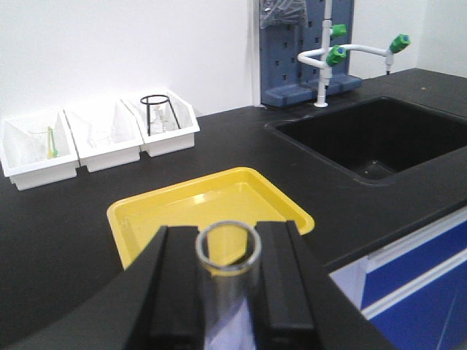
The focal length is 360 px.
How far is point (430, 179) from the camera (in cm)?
79.9
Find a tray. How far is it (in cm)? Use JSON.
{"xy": [237, 193], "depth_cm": 78.9}
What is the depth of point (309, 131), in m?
1.18
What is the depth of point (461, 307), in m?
1.04
